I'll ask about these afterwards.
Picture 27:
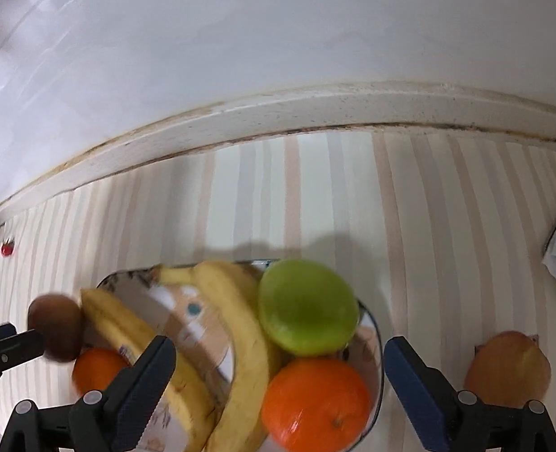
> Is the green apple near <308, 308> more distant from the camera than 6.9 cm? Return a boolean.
true
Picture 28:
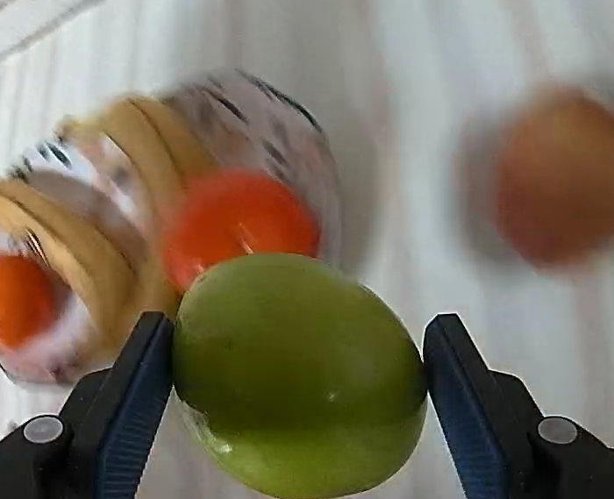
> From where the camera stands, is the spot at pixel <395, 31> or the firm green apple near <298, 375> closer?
the firm green apple near <298, 375>
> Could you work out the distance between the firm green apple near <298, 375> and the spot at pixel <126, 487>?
about 3.7 cm
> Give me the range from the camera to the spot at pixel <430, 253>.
about 23.8 cm
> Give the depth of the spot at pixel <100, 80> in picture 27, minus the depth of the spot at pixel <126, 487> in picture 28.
11.5 cm
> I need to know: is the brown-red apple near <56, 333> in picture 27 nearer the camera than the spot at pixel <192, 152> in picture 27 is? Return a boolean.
true
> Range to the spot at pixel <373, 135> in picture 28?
about 25.9 cm
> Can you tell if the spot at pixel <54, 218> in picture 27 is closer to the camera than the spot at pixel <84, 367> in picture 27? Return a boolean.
false
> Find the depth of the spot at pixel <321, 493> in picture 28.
about 10.8 cm
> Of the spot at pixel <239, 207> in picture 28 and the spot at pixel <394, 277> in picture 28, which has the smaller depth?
the spot at pixel <239, 207> in picture 28
